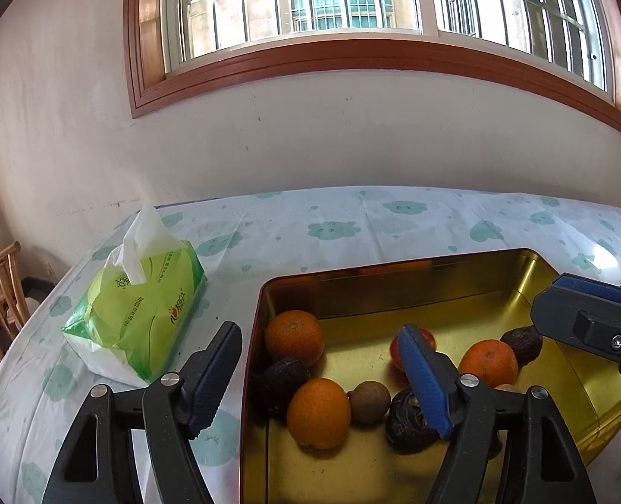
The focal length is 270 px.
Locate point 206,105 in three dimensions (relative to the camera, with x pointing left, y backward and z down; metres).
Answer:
(0.242, -0.512, -0.339)

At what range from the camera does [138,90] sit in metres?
0.486

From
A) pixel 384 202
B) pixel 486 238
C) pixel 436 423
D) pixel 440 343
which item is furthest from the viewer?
pixel 384 202

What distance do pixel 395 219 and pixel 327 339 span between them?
207mm

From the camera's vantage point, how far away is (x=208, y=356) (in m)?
0.087

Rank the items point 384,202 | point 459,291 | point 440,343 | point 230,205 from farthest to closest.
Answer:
point 230,205 > point 384,202 > point 459,291 > point 440,343

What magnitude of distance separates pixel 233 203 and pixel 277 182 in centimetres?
19.0

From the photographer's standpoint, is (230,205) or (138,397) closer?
(138,397)

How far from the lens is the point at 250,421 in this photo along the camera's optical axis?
105mm

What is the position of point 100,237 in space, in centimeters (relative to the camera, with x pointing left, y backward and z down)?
(83.6, -81.2, -6.2)

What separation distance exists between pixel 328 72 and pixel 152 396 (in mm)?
562

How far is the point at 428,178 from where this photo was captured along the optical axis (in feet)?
1.727

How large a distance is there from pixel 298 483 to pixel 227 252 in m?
0.258

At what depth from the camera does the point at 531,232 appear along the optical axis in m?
0.284

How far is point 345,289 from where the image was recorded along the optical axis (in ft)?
0.623

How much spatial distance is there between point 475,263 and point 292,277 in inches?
5.65

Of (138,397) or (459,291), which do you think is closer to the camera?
(138,397)

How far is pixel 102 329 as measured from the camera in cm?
13.9

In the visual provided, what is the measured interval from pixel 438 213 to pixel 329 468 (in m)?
0.338

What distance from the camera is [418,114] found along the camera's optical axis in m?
0.456

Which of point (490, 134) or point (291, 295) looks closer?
point (291, 295)

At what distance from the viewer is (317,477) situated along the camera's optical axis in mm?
107

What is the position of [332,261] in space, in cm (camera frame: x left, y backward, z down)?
(-2.3, -27.6, 1.0)
